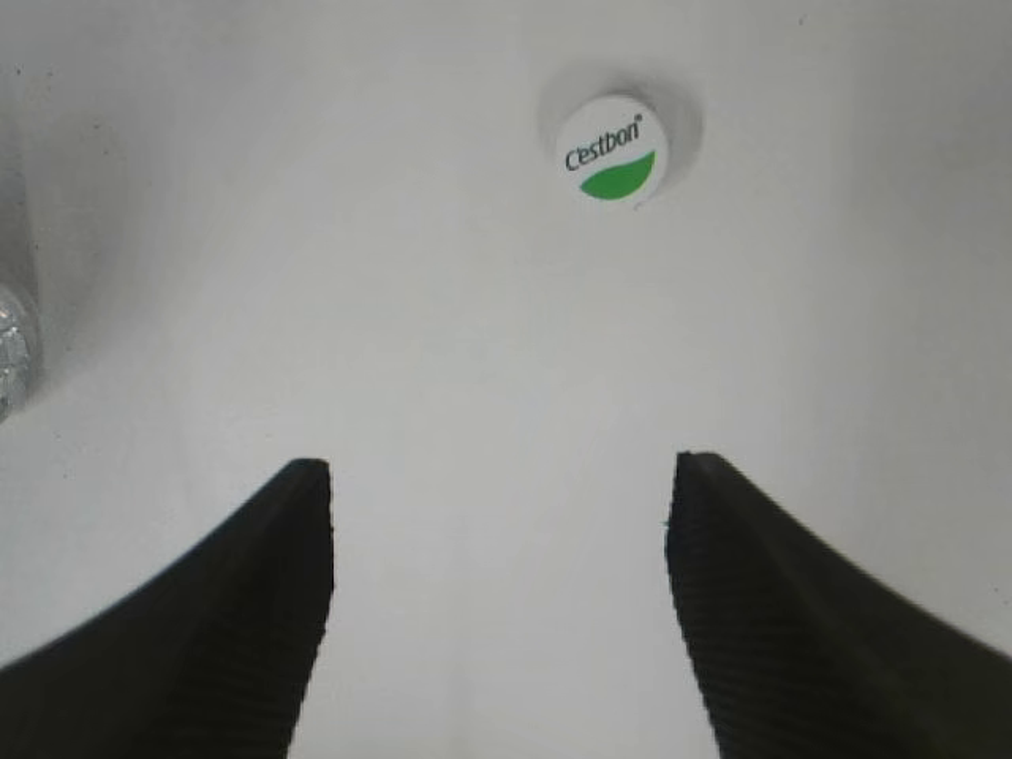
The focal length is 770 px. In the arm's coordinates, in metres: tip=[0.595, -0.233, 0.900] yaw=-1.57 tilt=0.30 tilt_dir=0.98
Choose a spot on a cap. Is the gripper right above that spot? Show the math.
Cap: pixel (614, 149)
Where the gripper would land: (592, 333)
Error right in the picture ≈ 0.006 m
Error up in the picture ≈ 0.054 m
Picture right, in the arm's axes = (cos(yaw), sin(yaw)) = (cos(-1.57), sin(-1.57)) = (0.001, -1.000)
Picture up, in the arm's axes = (-sin(yaw), cos(yaw)) = (1.000, 0.001)
Move = error right * picture right + error up * picture up = 0.006 * (0.001, -1.000) + 0.054 * (1.000, 0.001) = (0.054, -0.006) m
Goal = tip + move = (0.595, -0.233) + (0.054, -0.006) = (0.649, -0.239) m
Length of the move = sqrt(0.054^2 + (-0.006)^2) = 0.054 m
Lined up (within 0.02 m)? 0.054 >= 0.02, so no
